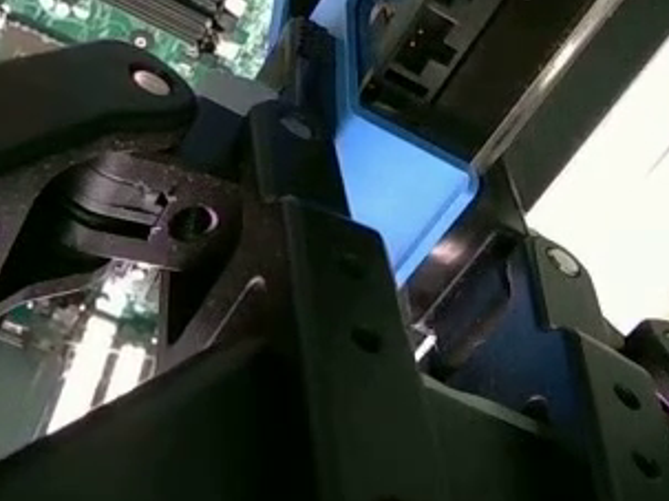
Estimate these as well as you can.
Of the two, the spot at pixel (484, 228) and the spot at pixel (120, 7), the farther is the spot at pixel (120, 7).
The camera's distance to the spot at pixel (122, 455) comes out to 2.7 in.
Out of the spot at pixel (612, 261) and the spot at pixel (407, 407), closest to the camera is the spot at pixel (407, 407).
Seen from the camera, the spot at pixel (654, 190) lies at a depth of 18.0 in.
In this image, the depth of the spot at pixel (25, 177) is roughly 3.5 in.
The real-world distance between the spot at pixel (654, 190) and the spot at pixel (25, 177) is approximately 16.5 in.
